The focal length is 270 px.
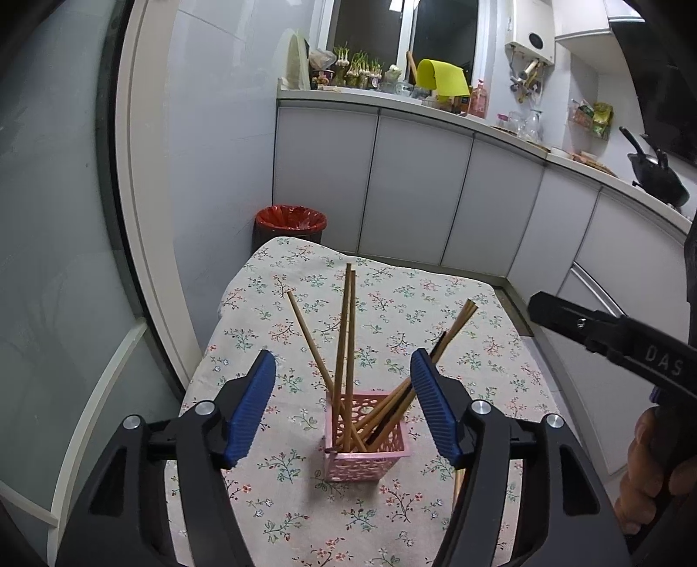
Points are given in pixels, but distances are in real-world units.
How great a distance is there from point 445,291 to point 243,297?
0.44m

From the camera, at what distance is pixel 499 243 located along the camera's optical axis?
1.11 m

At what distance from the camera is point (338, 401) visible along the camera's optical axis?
0.777ft

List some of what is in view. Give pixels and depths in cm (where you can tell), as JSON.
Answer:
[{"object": "red-lined bin", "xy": [291, 223]}, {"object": "pink perforated holder", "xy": [368, 436], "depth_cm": 25.5}]

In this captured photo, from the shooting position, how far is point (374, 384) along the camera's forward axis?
0.38 metres

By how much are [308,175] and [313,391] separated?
2.914 ft

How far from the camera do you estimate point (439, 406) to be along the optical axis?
0.274 feet

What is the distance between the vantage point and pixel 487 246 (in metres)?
1.13

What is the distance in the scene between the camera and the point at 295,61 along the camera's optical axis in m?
0.79

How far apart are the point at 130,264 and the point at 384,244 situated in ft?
3.43

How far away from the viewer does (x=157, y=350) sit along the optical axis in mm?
267

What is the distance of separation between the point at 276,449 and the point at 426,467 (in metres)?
0.19

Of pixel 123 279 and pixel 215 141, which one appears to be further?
pixel 215 141

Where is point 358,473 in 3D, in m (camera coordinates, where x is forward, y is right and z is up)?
(0.237, 0.016, -0.197)

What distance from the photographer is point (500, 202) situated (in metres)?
1.00

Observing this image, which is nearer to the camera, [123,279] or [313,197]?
[123,279]

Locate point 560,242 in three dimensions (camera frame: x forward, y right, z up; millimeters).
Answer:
(807, 871, 185)

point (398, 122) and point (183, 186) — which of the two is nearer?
point (183, 186)
